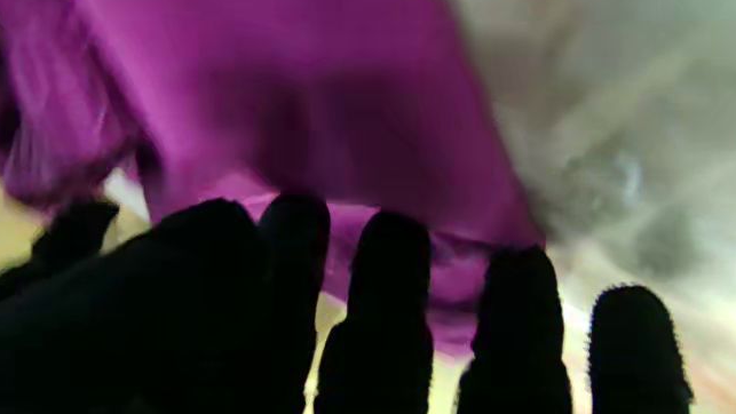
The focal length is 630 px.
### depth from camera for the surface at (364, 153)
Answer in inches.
5.2 in or so.

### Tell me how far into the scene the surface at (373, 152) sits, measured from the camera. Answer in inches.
About 5.2 in.

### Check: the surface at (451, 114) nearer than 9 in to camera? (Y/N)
Y

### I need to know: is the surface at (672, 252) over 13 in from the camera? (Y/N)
N

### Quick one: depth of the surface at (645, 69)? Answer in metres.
0.099 m.

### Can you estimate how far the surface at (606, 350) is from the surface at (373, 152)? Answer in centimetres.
Around 6.0 cm, point to point.

